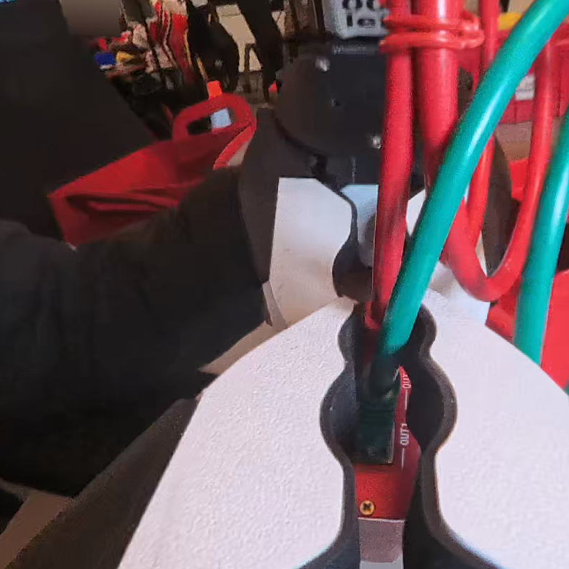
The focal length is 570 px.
Which would the camera see as farther away: the spot at x=148, y=235 or the spot at x=225, y=449? Use a full sentence.
Of the pair the spot at x=148, y=235 and the spot at x=225, y=449, the one farther out is the spot at x=148, y=235.
Depth of the green plug at x=375, y=421 from the viewer? Use a full sentence.
In camera coordinates, the green plug at x=375, y=421 has a depth of 129 mm.
Estimate the camera's range to the spot at x=297, y=40. Use a full sentence.
Relative to the camera, the spot at x=297, y=40 sits at a depth of 3297 mm.
Work out how far the spot at x=103, y=118 is from the camera's viewpoint. Use a full sentence.
The z-distance from the camera to the spot at x=103, y=118 is 1269 mm.
Would the spot at x=134, y=166 be more than 980 mm from the camera in this shot? Return a boolean.
True
Report the depth value at the spot at x=457, y=422. Use a full sentence.
The spot at x=457, y=422 lies at roughly 85 mm from the camera.
Between the spot at x=225, y=449 and the green plug at x=375, y=421, how far is it? Use a full sentence.
The distance from the green plug at x=375, y=421 to the spot at x=225, y=449 is 52 mm.
